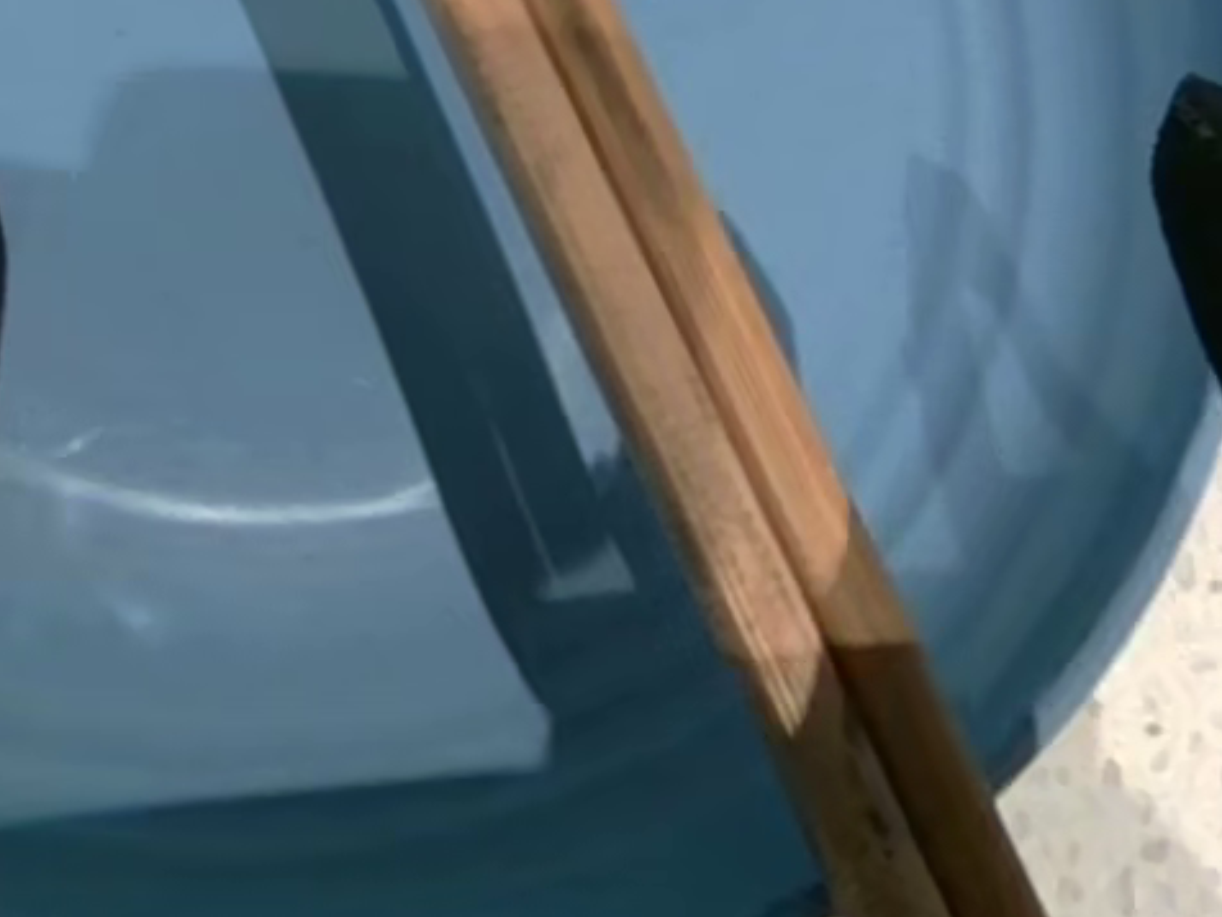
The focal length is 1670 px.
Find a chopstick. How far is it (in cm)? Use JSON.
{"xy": [940, 910], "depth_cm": 11.8}
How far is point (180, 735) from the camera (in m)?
0.134
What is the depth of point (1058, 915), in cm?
16.4
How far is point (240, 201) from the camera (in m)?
0.150
